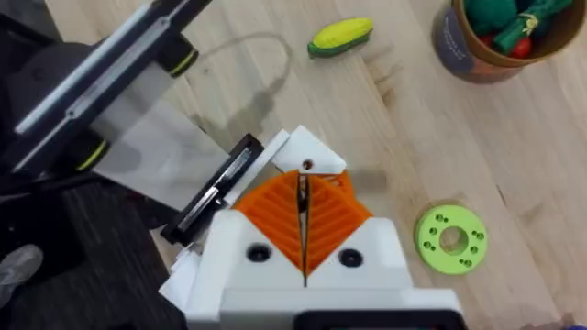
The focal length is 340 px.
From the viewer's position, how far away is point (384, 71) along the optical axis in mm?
454

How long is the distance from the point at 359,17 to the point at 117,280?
1446 millimetres

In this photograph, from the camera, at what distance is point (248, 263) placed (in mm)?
111

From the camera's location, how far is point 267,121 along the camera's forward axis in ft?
1.48

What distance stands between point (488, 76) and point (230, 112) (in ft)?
1.16

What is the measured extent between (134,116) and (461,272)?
0.43m

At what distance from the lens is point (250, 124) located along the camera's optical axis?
1.483ft

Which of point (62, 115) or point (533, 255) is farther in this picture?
point (533, 255)

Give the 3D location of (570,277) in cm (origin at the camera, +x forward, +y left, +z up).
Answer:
(45.4, -37.0, -15.9)

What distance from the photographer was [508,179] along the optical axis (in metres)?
0.45

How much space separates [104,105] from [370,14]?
0.40 m

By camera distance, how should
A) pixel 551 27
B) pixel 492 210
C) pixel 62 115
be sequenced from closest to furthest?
pixel 62 115 → pixel 551 27 → pixel 492 210

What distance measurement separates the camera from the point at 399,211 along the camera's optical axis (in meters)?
0.45

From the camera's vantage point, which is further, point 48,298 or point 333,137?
point 48,298

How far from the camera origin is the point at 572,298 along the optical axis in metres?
0.45

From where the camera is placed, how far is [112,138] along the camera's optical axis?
175mm

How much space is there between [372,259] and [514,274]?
450mm

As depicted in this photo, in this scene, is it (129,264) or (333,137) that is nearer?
(333,137)

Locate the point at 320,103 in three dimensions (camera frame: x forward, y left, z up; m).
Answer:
(0.453, -0.031, 0.077)

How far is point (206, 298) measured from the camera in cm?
9.8

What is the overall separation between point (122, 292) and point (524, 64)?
5.142ft

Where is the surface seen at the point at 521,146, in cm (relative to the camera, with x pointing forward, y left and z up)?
(45.4, -30.4, 1.9)

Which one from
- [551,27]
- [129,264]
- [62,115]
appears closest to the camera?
[62,115]
